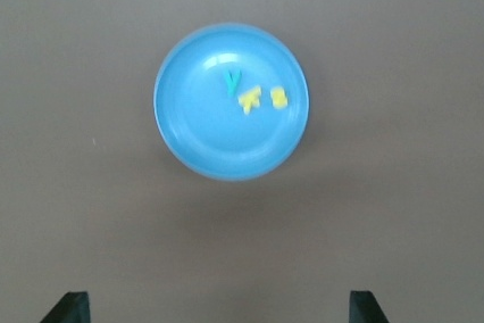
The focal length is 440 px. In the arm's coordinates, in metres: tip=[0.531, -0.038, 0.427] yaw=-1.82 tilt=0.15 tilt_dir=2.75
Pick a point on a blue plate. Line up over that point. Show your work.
Blue plate: pixel (231, 92)
Going straight down, the gripper lands at: (247, 104)
Gap right in the picture ≈ -0.021 m
Gap up in the picture ≈ 0.016 m
Picture right, in the arm's axes = (cos(yaw), sin(yaw)) = (cos(-1.82), sin(-1.82)) = (-0.247, -0.969)
Picture up, in the arm's axes = (-sin(yaw), cos(yaw)) = (0.969, -0.247)
Move = gap right × picture right + gap up × picture up = -0.021 × (-0.247, -0.969) + 0.016 × (0.969, -0.247) = (0.021, 0.016) m
Target = tip + move = (0.531, -0.038) + (0.021, 0.016) = (0.552, -0.022) m
Distance to move = √(0.021² + 0.016²) = 0.026 m
Already lined up (within 0.02 m)? 0.026 ≥ 0.02, so no
